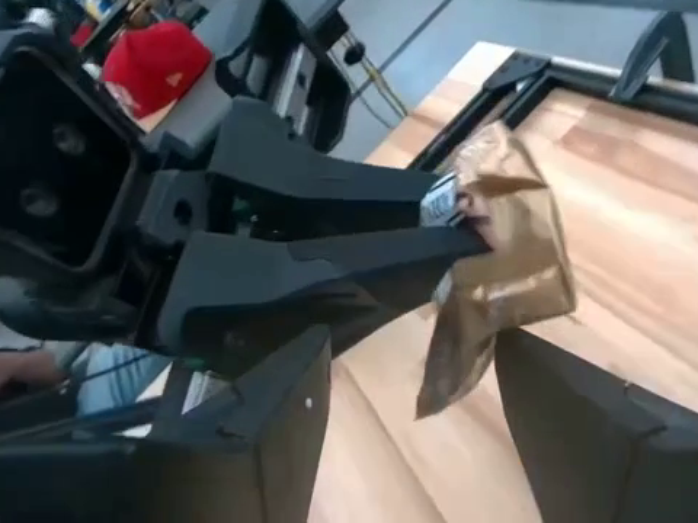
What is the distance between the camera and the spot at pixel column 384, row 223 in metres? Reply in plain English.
Around 0.126 m.

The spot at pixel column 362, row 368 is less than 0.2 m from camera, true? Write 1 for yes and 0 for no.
0

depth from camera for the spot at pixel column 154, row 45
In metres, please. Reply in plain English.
It's about 0.867 m away.

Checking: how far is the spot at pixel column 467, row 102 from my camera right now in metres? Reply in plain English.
Close to 0.596 m.

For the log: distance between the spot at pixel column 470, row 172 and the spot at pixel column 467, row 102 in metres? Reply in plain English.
Just about 0.544 m.

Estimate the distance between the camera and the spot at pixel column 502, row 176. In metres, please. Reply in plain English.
The camera is 0.097 m from the spot at pixel column 502, row 176.

